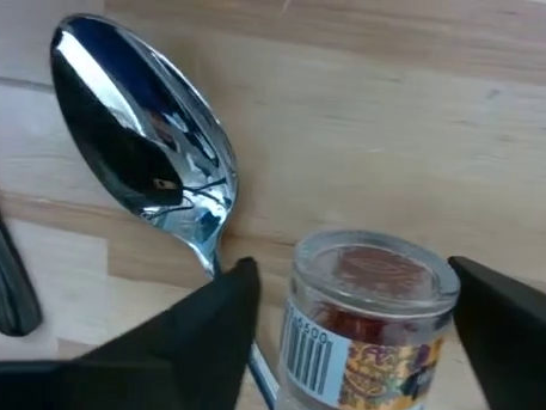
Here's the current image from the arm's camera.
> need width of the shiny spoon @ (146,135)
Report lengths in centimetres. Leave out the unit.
3.6
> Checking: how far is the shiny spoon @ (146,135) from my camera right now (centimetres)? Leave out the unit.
9.4
